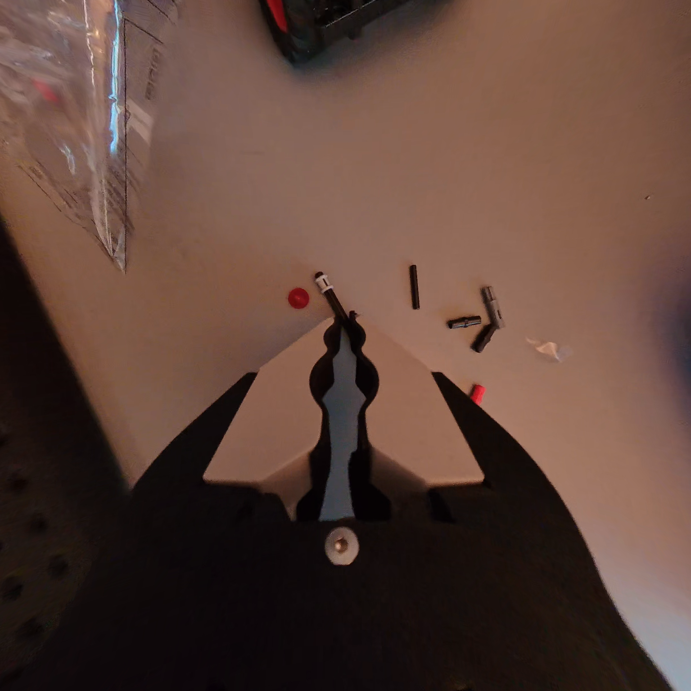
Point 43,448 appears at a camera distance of 14 cm.
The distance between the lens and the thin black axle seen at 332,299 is 15 cm.
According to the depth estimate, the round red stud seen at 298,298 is 16 cm from the camera.
